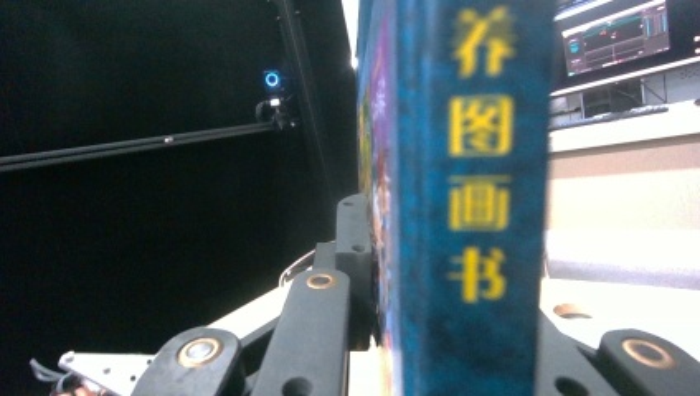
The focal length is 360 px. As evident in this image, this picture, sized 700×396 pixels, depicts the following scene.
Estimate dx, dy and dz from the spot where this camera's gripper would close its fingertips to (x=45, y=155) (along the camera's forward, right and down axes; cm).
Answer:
(98.7, -94.7, -13.7)

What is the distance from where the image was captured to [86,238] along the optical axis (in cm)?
118.6

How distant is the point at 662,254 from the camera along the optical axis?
130.7 centimetres

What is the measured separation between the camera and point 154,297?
1.326 m

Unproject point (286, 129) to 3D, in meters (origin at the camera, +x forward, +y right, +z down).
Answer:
(1.718, -0.301, -0.328)

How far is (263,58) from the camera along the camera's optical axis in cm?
168.4

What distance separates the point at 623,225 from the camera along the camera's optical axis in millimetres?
1370

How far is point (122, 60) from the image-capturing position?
50.60 inches

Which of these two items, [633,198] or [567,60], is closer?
[633,198]

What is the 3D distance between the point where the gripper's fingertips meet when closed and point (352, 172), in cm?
163.6

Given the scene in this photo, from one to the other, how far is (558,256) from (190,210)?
5.074 ft

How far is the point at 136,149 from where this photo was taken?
4.193ft

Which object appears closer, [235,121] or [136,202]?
[136,202]

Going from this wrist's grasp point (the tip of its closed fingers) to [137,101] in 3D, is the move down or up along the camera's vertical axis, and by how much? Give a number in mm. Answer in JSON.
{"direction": "up", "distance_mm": 363}

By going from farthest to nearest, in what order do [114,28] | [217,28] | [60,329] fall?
[217,28] > [114,28] > [60,329]

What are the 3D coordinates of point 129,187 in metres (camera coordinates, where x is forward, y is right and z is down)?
(1.280, -0.788, -0.039)

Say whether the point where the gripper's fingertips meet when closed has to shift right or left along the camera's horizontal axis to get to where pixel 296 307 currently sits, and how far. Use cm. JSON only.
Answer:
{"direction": "left", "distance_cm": 1.8}

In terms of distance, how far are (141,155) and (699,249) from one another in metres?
2.013

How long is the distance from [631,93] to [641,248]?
33.65 inches

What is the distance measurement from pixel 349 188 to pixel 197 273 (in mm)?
777

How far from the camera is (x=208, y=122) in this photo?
1505mm

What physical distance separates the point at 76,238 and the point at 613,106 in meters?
2.381

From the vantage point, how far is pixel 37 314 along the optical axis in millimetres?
1093

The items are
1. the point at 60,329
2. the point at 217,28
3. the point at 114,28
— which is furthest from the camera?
the point at 217,28

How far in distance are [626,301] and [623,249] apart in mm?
1174

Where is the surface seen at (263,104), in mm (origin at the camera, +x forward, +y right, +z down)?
(1677, -402, -437)

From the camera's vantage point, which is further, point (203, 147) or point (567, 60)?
point (567, 60)
